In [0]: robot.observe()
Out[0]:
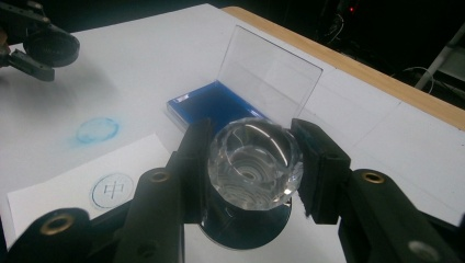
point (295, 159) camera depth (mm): 87
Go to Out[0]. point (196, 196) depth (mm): 78
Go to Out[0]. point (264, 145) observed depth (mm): 90
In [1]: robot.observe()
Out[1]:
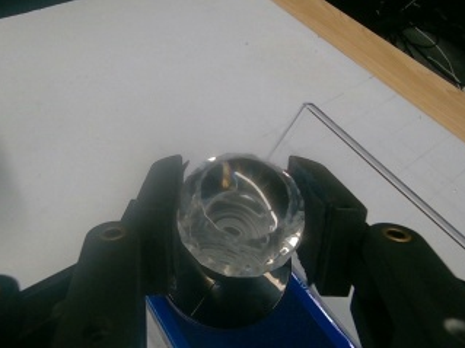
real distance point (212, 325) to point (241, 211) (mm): 38
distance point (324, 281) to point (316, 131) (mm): 222
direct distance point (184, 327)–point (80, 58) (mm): 264
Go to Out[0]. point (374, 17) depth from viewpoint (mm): 1675
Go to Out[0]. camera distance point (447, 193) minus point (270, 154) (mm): 172
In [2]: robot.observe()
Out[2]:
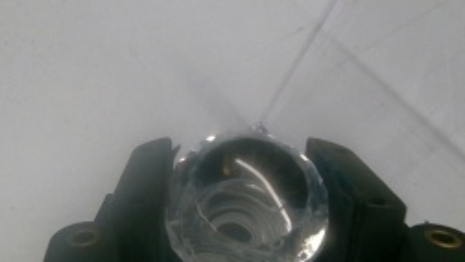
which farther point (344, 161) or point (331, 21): point (331, 21)
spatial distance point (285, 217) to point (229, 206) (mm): 12
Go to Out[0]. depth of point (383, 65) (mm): 1716
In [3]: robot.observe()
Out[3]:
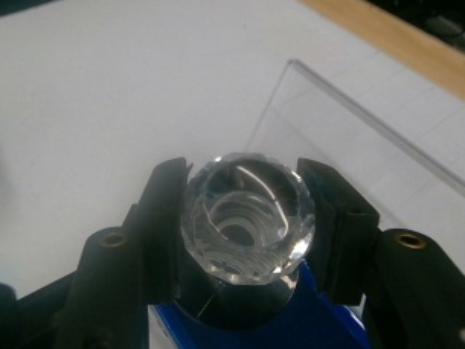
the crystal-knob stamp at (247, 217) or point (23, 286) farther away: point (23, 286)
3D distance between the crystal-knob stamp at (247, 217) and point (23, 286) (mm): 169
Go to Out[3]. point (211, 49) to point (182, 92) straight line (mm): 68
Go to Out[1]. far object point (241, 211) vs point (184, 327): point (184, 327)
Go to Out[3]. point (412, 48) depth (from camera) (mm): 374
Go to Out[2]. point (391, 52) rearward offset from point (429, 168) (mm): 37
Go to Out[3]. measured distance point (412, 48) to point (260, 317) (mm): 381
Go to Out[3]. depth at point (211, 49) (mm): 327
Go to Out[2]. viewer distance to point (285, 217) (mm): 87
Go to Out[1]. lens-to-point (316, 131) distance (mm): 289
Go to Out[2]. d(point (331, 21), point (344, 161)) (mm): 153
